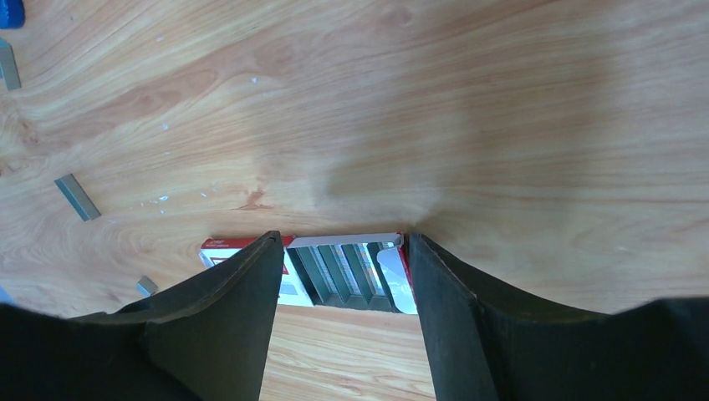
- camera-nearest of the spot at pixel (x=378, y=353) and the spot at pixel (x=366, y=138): the spot at pixel (x=366, y=138)
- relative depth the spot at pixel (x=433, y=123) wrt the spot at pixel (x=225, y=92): -0.032 meters
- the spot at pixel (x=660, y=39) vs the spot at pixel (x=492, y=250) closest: the spot at pixel (x=660, y=39)
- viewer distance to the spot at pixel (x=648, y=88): 0.092 meters
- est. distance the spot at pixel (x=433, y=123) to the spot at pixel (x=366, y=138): 0.026 meters
